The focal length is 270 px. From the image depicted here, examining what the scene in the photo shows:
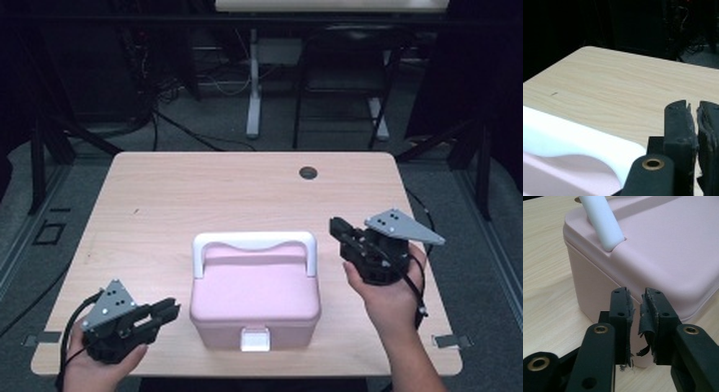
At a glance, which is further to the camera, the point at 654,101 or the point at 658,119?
the point at 654,101

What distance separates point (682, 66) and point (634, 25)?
46.06 inches

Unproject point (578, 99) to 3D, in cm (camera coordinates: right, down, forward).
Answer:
(-8.5, 0.3, 57.5)

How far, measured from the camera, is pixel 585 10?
1.614m

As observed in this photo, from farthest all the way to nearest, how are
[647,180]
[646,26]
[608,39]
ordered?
1. [608,39]
2. [646,26]
3. [647,180]

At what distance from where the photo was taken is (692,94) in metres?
0.517

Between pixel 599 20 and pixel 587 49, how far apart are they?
100.0 centimetres

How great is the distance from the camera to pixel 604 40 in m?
1.788

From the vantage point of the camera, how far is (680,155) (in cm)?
7.8

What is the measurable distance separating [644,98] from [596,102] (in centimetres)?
9.6

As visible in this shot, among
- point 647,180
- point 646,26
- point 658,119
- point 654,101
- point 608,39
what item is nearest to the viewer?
point 647,180

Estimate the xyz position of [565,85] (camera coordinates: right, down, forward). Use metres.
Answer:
(-0.122, -0.027, 0.630)

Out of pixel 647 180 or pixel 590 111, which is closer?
pixel 647 180

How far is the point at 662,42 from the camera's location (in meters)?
1.701

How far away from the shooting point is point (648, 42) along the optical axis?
1.740m

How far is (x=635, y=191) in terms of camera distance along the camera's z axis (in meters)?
0.060

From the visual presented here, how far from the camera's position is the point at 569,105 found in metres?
0.564

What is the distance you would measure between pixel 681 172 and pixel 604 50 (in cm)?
69.2

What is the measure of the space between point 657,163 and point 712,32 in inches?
66.11

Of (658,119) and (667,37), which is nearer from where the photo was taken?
(658,119)

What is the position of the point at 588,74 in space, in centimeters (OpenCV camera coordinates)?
(-7.4, -5.5, 65.4)

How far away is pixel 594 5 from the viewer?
165.0 centimetres

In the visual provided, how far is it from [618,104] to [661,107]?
0.288 ft
